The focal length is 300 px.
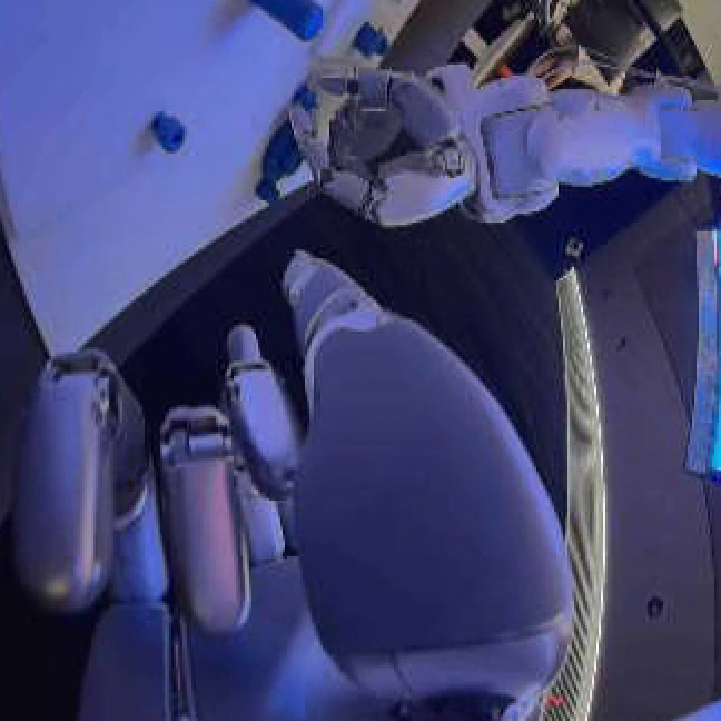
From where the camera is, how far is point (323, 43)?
0.620 ft

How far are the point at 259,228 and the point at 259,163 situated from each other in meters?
0.142

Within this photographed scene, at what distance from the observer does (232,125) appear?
175 mm

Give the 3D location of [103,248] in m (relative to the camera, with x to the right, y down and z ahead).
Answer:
(-0.150, -0.056, 0.131)

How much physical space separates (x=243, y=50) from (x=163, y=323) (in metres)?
0.255

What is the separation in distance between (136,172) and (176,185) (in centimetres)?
4.3

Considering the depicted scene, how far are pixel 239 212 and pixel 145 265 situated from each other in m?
0.120

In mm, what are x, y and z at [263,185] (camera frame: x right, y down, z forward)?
(-94, -142, 272)

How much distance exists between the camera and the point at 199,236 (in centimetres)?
23.9

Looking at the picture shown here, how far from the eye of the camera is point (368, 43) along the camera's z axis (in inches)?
8.27

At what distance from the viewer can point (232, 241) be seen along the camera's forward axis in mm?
336

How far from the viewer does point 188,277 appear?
286 mm

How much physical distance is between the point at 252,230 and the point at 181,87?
0.876ft

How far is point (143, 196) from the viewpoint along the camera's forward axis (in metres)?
0.140

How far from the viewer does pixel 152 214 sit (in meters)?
0.159

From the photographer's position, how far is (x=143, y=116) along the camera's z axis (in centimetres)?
10.3

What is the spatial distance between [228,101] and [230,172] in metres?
0.068

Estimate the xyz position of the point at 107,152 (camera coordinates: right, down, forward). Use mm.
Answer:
(-115, -80, 95)
